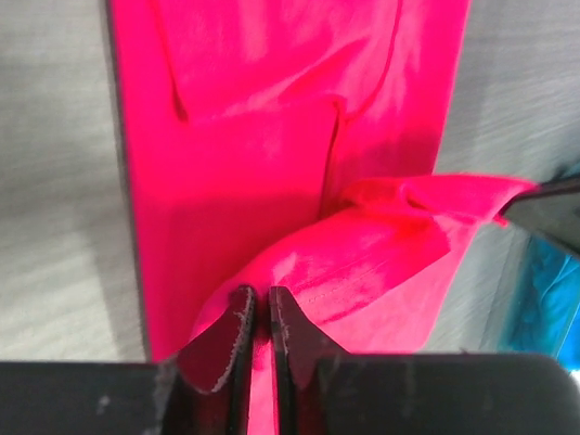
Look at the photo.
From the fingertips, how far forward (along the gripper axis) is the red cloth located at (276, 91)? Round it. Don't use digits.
Eight centimetres.
